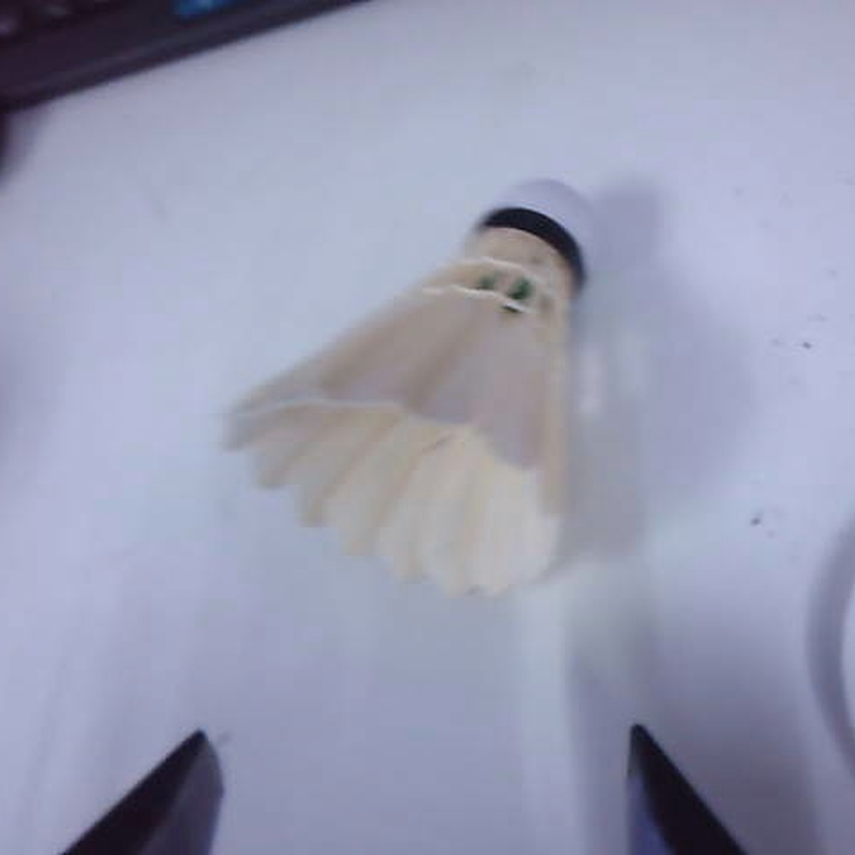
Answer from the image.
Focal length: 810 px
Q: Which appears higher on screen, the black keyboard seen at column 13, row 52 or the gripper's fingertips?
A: the black keyboard seen at column 13, row 52
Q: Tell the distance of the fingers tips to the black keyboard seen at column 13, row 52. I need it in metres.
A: 0.316 metres
